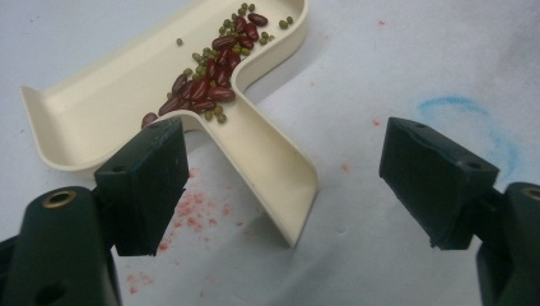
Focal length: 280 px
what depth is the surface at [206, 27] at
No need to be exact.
0.20 m.
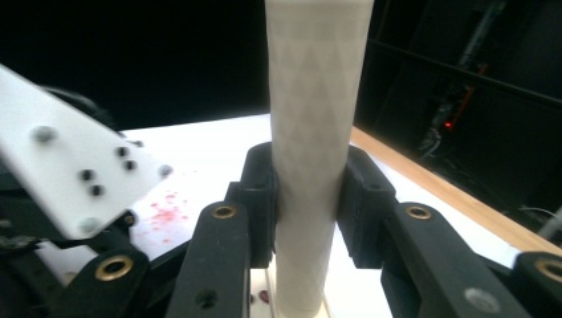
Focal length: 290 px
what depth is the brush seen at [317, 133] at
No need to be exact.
0.07 m.
